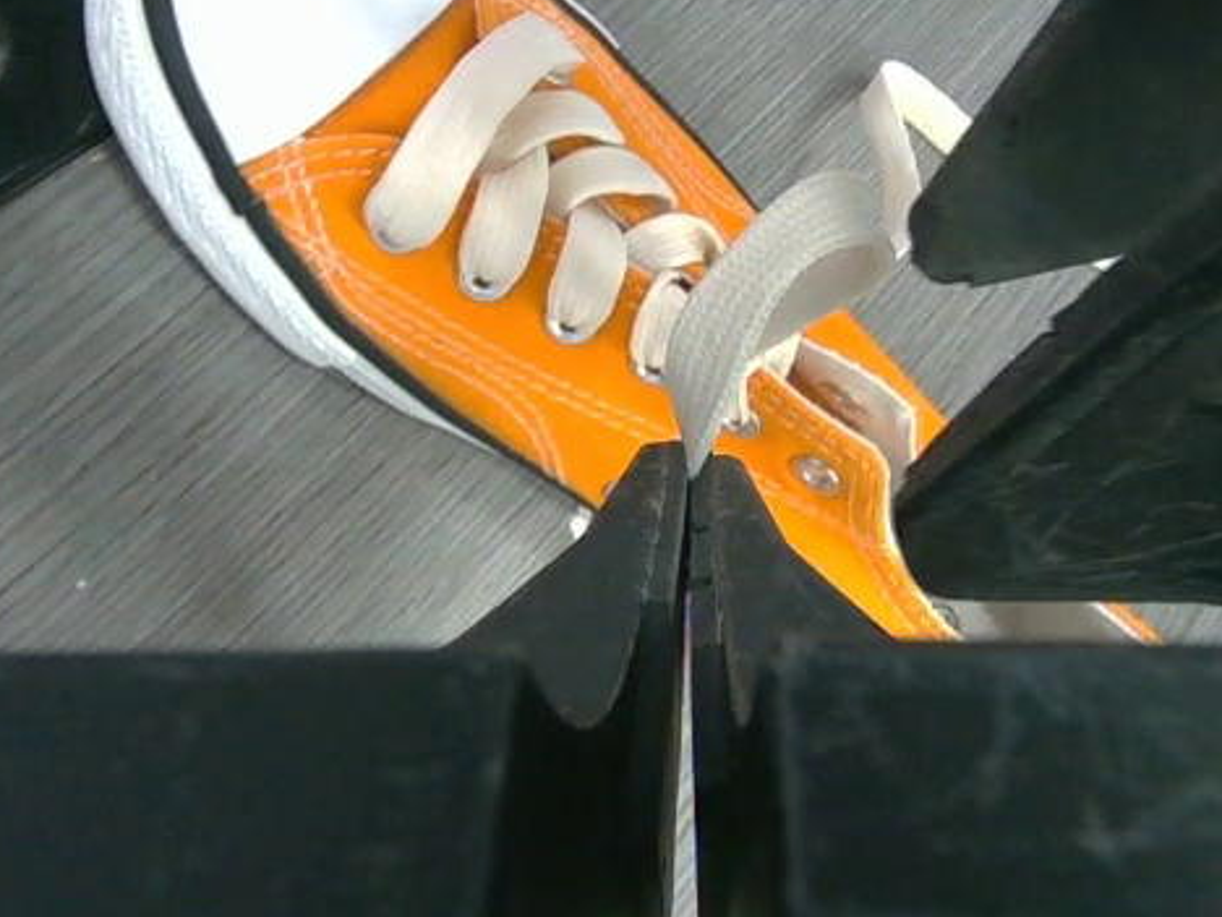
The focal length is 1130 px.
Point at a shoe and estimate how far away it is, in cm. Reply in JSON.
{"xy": [429, 178], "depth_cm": 18.1}
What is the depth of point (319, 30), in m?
0.19
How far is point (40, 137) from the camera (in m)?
0.19
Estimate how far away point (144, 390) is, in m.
0.21
